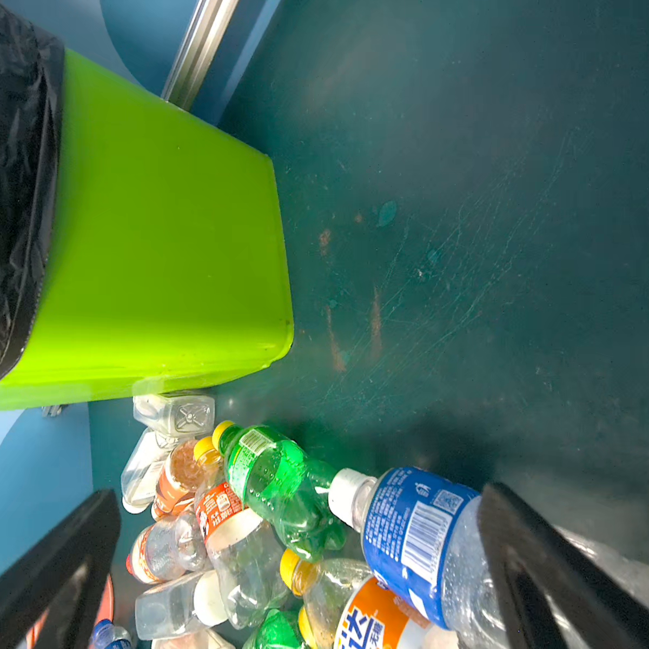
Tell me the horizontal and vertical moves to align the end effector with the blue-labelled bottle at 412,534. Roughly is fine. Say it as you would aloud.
Sixty-seven millimetres right, one hundred two millimetres down.
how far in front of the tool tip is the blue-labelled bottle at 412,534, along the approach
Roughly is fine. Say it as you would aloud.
Fifty-five millimetres.
